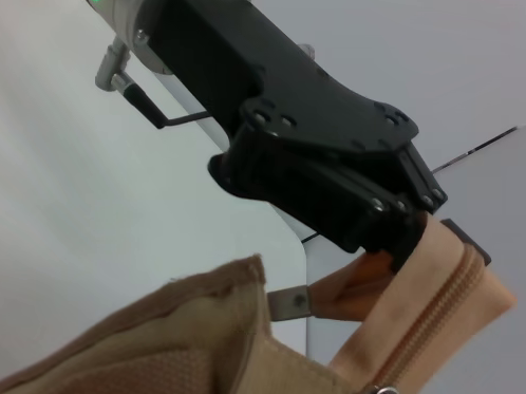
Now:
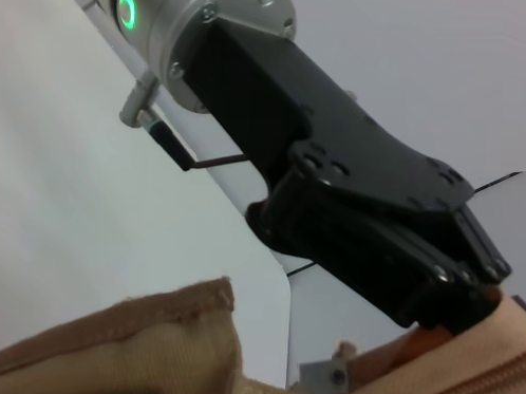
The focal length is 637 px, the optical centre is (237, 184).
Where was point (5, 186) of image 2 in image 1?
[4, 167]
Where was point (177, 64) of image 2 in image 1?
[142, 31]
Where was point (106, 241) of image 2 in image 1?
[106, 216]
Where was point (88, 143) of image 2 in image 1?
[83, 122]
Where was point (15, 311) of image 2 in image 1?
[20, 284]
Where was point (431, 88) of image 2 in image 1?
[420, 47]
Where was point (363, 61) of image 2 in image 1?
[352, 25]
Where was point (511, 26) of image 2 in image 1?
out of view
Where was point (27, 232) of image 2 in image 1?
[28, 210]
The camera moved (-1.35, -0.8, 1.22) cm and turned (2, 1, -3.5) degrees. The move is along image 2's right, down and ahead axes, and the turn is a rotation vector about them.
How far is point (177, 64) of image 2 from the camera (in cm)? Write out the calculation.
Match in image 1: (142, 31)
Lens distortion: small
Without the rotation = (142, 31) rotated by (-2, -1, 3.5) degrees = (140, 48)
Disparity in x = 140 − 177 = -37 px
Pixels from centre = 140 − 237 = -97 px
Depth = (focal length × move right − pixels from centre × move ahead) ÷ disparity = (637 × (-1.35) − (-97) × 1.22) ÷ (-37) = (-859.95 − (-118.34)) ÷ (-37) = -741.61 ÷ (-37) = 20.0 cm
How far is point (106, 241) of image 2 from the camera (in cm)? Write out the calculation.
Match in image 1: (106, 216)
Lens distortion: small
Without the rotation = (106, 216) rotated by (-2, -1, 3.5) degrees = (92, 230)
Disparity in x = 92 − 106 = -14 px
Pixels from centre = 92 − 237 = -145 px
Depth = (focal length × move right − pixels from centre × move ahead) ÷ disparity = (637 × (-1.35) − (-145) × 1.22) ÷ (-14) = (-859.95 − (-176.9)) ÷ (-14) = -683.05 ÷ (-14) = 48.8 cm
